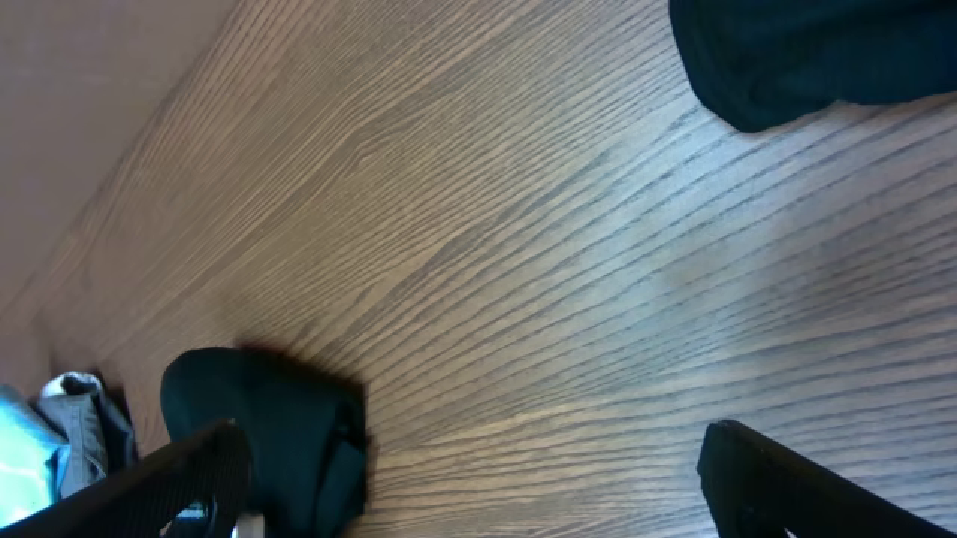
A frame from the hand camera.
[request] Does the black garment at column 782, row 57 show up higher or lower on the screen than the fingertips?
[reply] higher
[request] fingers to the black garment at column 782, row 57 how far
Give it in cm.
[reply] 19.4 centimetres
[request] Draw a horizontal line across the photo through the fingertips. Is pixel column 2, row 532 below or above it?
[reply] below
